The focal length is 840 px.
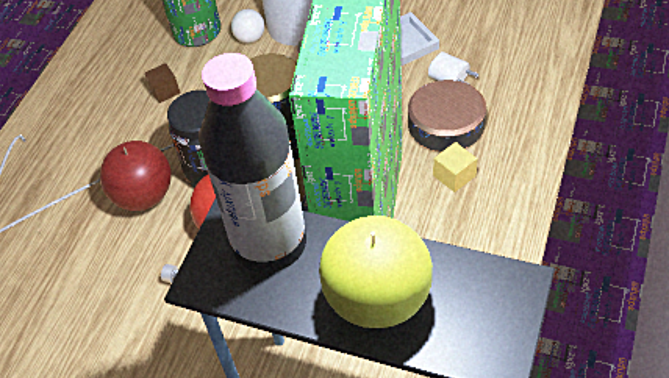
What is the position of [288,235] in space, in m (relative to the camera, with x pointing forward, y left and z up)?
(0.582, 0.032, -0.032)

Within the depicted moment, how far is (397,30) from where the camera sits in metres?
0.787

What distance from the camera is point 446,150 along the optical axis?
35.72 inches

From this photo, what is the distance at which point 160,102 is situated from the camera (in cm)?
103.2

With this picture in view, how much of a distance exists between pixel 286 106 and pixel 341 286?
0.386m

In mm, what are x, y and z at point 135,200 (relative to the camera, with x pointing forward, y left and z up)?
(888, 214, -12)

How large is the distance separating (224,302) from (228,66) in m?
0.186

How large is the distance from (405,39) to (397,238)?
22.42 inches

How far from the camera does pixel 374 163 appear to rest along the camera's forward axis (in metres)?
0.674

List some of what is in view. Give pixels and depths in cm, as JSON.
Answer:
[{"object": "charger", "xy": [449, 67], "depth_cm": 99.3}, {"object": "box", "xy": [352, 75], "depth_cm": 60.8}]

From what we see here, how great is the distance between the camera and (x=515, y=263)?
596 millimetres

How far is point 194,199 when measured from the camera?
858mm

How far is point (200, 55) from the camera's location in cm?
108.0

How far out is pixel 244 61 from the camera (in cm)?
49.0
